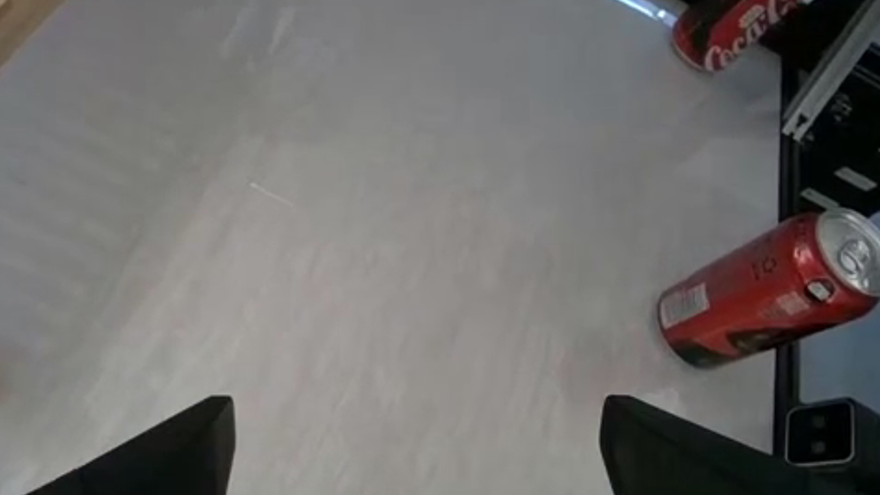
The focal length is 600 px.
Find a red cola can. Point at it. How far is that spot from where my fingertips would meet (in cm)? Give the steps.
Where the fingertips would meet: pixel (412, 420), depth ≈ 11.0 cm
Red cola can: pixel (810, 275), depth ≈ 32.1 cm
Ahead = object depth − fingertip depth = 32.1 − 11.0 = 21.1 cm
Right of the fingertips ≈ 23.5 cm
Down from the fingertips ≈ -4.1 cm
Straight-line distance = √(ahead² + right² + down²) = √(21.1² + 23.5² + (-4.1)²) = 31.8 cm
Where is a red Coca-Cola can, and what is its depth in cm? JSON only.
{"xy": [725, 23], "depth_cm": 51.2}
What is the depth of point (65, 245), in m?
0.33
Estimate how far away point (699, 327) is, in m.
0.39
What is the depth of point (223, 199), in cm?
36.7
